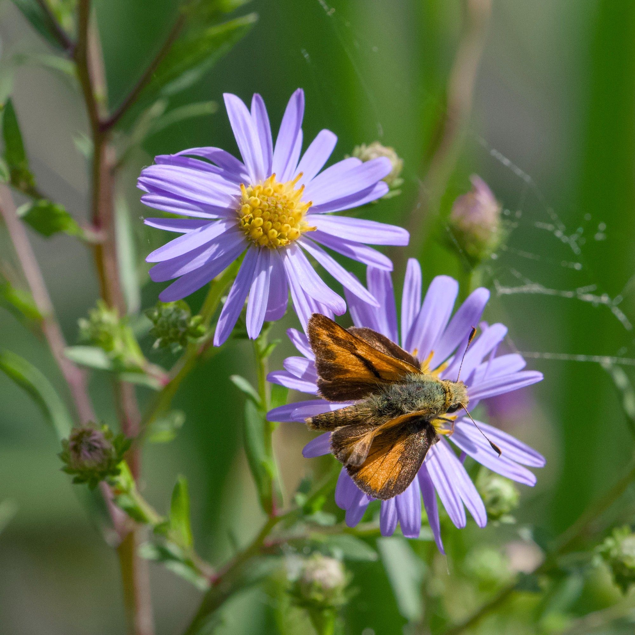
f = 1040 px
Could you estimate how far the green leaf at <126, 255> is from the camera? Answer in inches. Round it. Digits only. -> 5
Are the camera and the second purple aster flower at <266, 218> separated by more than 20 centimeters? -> no
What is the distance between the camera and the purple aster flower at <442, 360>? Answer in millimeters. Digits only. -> 102
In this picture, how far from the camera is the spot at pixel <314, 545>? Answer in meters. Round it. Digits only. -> 0.10
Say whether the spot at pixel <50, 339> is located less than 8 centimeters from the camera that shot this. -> no
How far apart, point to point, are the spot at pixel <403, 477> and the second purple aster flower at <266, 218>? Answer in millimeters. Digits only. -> 26
